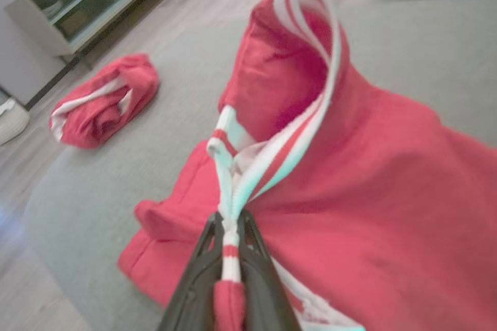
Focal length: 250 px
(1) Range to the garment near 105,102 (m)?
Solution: 0.332 m
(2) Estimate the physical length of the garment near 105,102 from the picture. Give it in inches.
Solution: 6.8 in
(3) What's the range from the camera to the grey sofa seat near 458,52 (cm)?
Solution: 20.3 cm
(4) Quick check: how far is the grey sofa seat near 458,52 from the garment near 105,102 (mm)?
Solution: 379 mm
